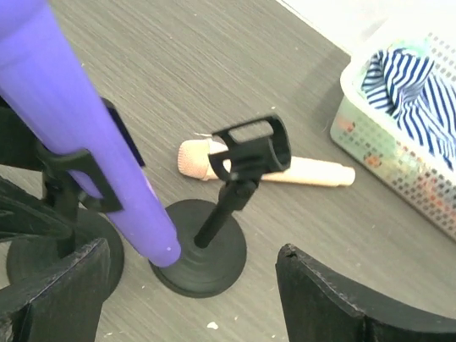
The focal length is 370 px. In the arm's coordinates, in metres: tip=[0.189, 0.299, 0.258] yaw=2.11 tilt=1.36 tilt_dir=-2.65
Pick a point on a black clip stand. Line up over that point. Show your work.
Black clip stand: at (206, 271)
Going straight down, the gripper lands at: (142, 338)
Error right in the image ≈ 0.061 m
Error up in the image ≈ 0.067 m
Image right, in the arm's axes = (cos(yaw), sin(yaw)) = (cos(2.11), sin(2.11)) = (-0.513, 0.858)
Image up, in the arm's axes = (-sin(yaw), cos(yaw)) = (-0.858, -0.513)
Move = error right × image right + error up × image up = 0.061 × (-0.513, 0.858) + 0.067 × (-0.858, -0.513) = (-0.089, 0.018) m
Goal = tip + move = (0.189, 0.299) + (-0.089, 0.018) = (0.100, 0.317) m
Distance to move = √((-0.089)² + 0.018²) = 0.091 m
Lined up before the move (within 0.02 m)? 0.091 ≥ 0.02, so no
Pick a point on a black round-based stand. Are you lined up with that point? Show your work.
Black round-based stand: at (32, 256)
Going straight down, the gripper lands at: (142, 338)
Error right in the image ≈ -0.114 m
Error up in the image ≈ 0.072 m
Image right, in the arm's axes = (cos(yaw), sin(yaw)) = (cos(2.11), sin(2.11)) = (-0.513, 0.858)
Image up, in the arm's axes = (-sin(yaw), cos(yaw)) = (-0.858, -0.513)
Move = error right × image right + error up × image up = -0.114 × (-0.513, 0.858) + 0.072 × (-0.858, -0.513) = (-0.003, -0.135) m
Goal = tip + move = (0.189, 0.299) + (-0.003, -0.135) = (0.186, 0.164) m
Distance to move = √((-0.003)² + (-0.135)²) = 0.135 m
Lined up (within 0.02 m)? 0.135 ≥ 0.02, so no
